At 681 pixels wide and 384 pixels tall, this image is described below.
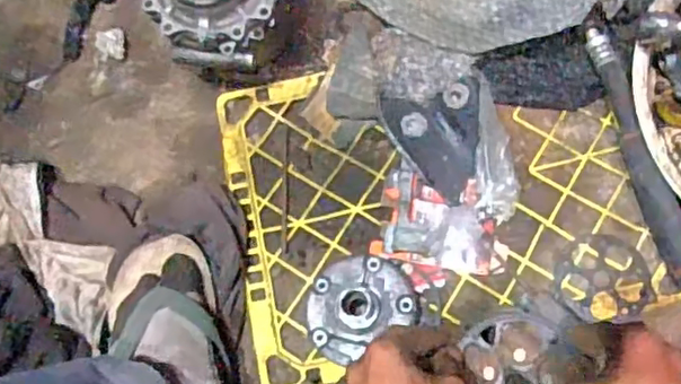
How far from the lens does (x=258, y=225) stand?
2.211 ft

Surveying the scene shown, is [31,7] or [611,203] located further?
[31,7]

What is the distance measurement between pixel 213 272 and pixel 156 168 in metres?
0.145

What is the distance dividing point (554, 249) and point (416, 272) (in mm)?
138

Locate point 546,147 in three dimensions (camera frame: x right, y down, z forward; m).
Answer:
(0.213, -0.046, 0.660)

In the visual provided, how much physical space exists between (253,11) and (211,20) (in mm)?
40

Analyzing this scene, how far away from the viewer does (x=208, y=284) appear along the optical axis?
0.645m

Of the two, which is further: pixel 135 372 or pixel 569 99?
pixel 569 99

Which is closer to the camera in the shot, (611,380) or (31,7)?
(611,380)

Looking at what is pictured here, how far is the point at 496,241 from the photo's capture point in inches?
25.03

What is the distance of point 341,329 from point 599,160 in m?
0.308

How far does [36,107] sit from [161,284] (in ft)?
0.889

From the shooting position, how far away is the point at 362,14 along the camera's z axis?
0.730 metres

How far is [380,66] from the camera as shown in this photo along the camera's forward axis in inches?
26.99

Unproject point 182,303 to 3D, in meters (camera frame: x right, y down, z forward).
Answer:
(-0.147, 0.104, 0.628)

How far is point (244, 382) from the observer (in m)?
0.632

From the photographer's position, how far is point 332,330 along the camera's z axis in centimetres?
61.3

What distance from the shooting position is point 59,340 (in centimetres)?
63.8

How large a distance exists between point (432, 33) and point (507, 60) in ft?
0.279

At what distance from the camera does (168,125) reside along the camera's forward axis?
73.9 centimetres

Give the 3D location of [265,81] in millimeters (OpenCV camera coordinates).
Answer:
(-81, -120, 727)

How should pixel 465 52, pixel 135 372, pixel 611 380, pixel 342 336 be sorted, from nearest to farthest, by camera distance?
pixel 611 380
pixel 135 372
pixel 342 336
pixel 465 52

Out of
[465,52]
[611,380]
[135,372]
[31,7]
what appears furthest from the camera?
[31,7]
